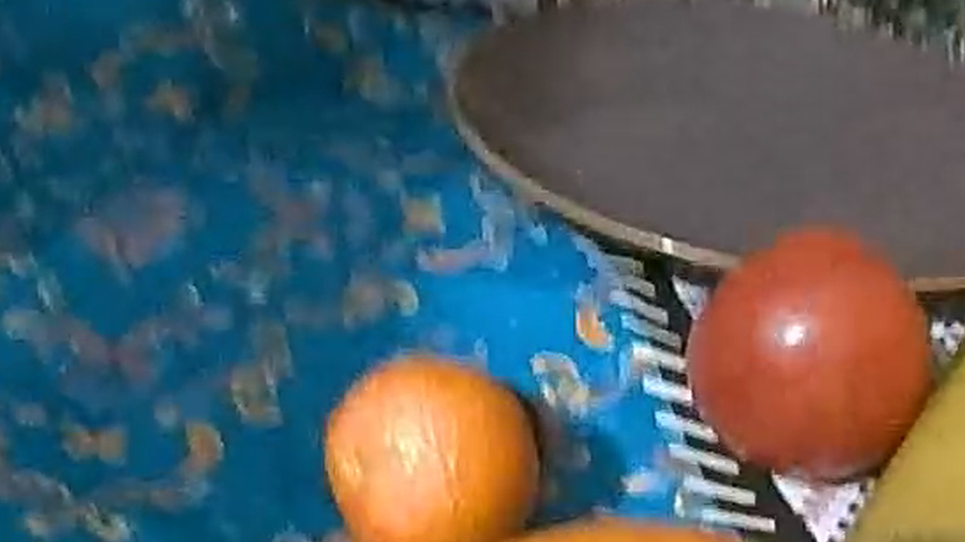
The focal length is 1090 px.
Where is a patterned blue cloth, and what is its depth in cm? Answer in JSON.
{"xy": [57, 248], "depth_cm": 24.9}
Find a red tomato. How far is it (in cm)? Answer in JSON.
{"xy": [810, 353], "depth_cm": 19.5}
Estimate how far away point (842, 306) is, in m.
0.196
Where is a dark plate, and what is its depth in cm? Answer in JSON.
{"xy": [771, 142], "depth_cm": 33.1}
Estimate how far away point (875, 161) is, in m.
0.326
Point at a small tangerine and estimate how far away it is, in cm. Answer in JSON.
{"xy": [431, 459], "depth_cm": 17.3}
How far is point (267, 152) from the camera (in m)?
0.294
